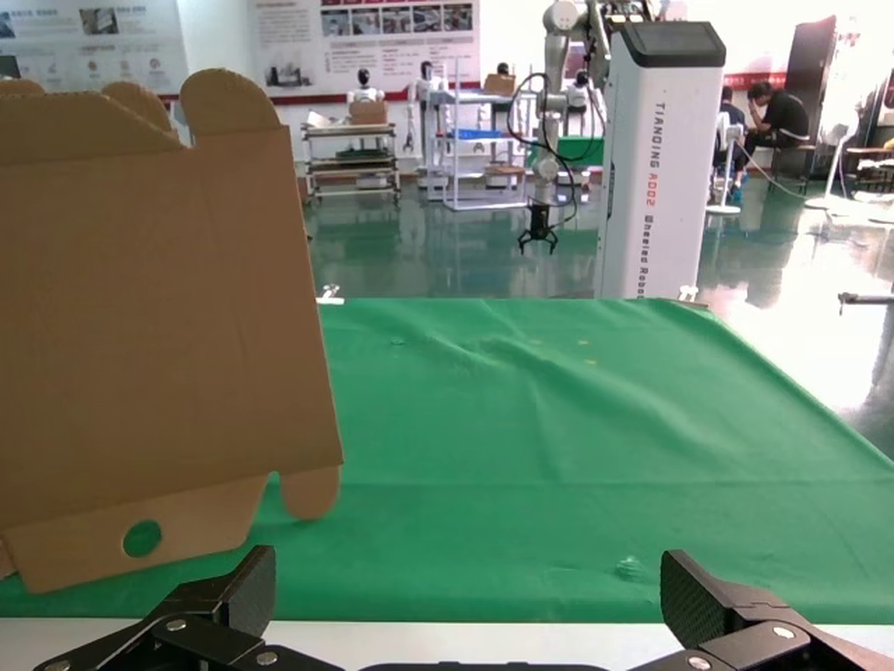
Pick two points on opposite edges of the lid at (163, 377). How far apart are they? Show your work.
Real span ≈ 28.4 cm
Opposite edges: (147, 91), (174, 561)
Span in pixels = √((174 − 147)² + (561 − 91)²) = 471 px
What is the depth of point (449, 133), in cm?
425.2
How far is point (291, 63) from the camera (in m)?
4.743
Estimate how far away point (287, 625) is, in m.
0.308
